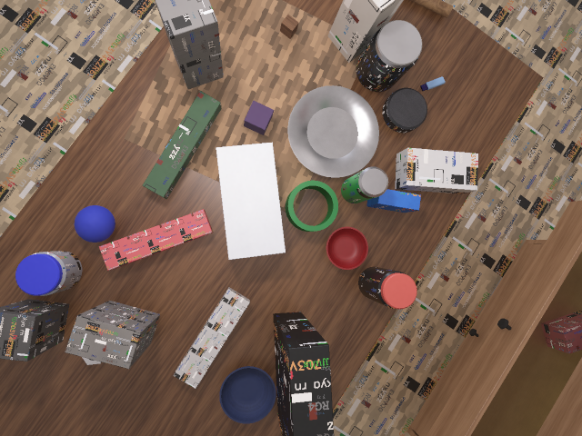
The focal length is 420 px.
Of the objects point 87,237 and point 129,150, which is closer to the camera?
point 87,237

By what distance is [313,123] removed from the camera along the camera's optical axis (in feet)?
2.759

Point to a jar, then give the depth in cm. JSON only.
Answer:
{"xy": [48, 272], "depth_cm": 67.9}

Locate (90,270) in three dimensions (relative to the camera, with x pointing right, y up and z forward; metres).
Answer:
(-0.372, -0.097, 0.780)

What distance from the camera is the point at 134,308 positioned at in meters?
0.775

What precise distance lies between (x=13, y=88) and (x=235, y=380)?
4.181ft

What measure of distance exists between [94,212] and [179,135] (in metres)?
0.201

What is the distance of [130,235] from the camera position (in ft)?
2.478

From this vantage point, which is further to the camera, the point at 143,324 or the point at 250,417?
the point at 250,417

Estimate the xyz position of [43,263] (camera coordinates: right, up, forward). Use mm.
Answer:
(-400, -74, 679)

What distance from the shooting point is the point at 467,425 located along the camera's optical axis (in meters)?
0.967

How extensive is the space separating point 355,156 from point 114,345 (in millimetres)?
546

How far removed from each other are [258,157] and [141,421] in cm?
53.1

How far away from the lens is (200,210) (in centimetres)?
77.3

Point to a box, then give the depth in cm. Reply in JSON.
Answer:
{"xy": [31, 328], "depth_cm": 64.1}

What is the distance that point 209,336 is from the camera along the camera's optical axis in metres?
0.766

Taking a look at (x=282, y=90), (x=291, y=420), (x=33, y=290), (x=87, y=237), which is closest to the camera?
(x=291, y=420)

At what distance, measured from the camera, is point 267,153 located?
0.745 meters

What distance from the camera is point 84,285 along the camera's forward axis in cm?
77.8
